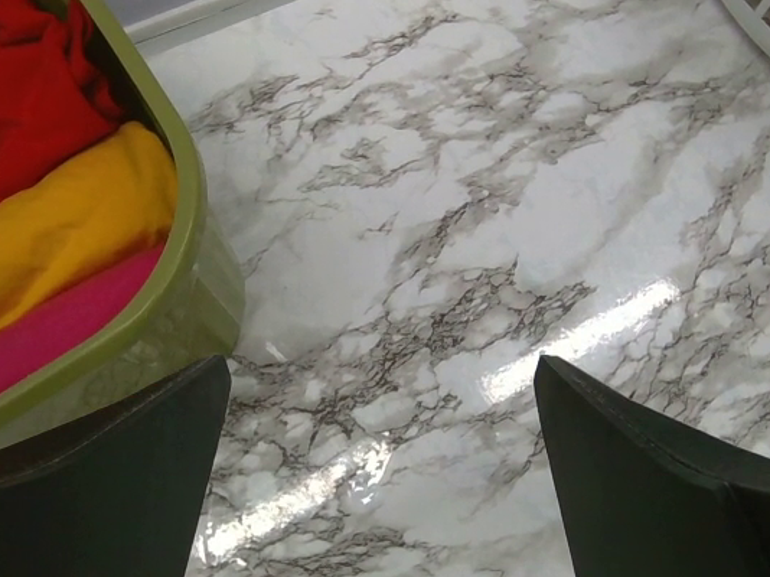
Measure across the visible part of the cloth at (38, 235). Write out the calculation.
True span ~ 5.9 cm
Opposite edges: (14, 194), (69, 286)
Span in pixels = sqrt((69 - 14)**2 + (286 - 194)**2) = 107 px
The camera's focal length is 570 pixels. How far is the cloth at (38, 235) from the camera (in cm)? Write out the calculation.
Distance = focal length * true span / span in pixels = 570 * 5.9 / 107 = 31.4 cm
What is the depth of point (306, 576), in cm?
33.3
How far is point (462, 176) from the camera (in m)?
0.416
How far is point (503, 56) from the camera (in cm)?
45.0
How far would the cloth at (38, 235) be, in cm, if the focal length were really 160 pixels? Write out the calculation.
Distance = focal length * true span / span in pixels = 160 * 5.9 / 107 = 8.8 cm
